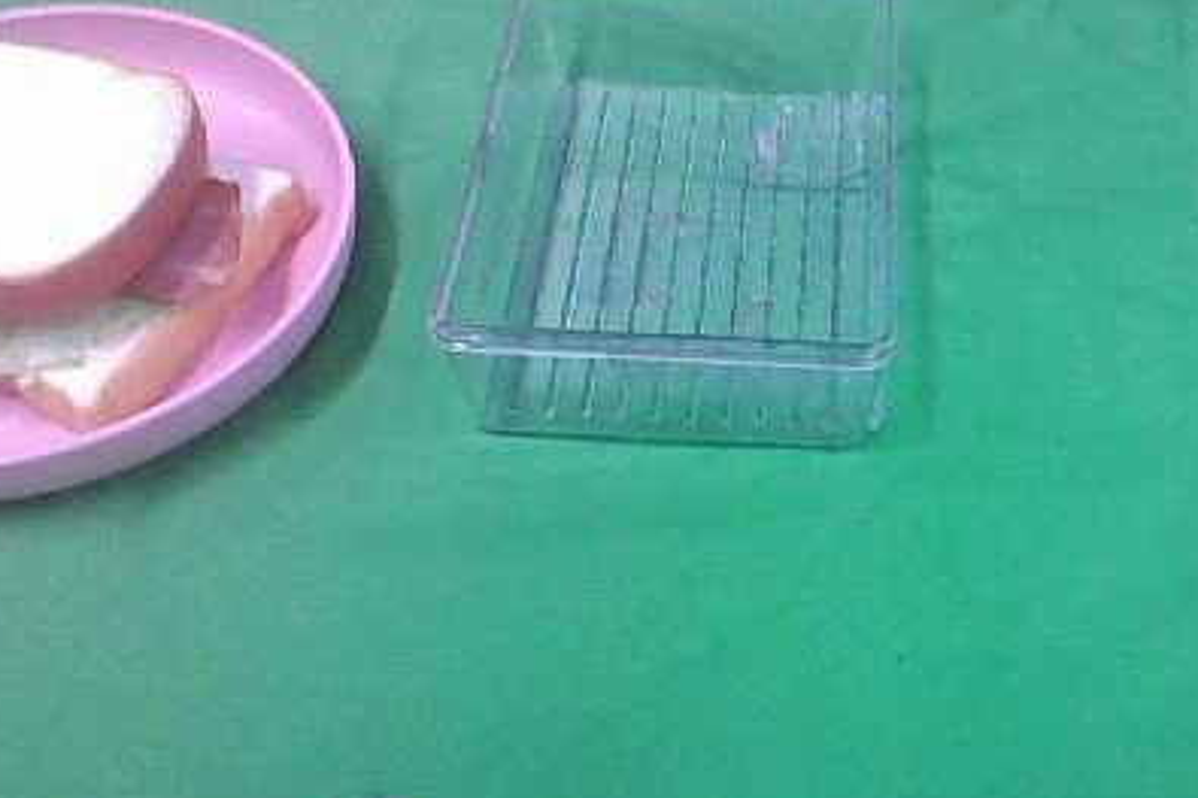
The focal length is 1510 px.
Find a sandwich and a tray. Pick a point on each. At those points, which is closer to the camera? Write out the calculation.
Sandwich: at (37, 201), depth: about 43.9 cm
Tray: at (677, 189), depth: about 52.9 cm
Comparison: 43.9 < 52.9
Answer: sandwich
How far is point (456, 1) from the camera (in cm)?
59.5
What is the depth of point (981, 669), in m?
0.410
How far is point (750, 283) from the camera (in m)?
0.500
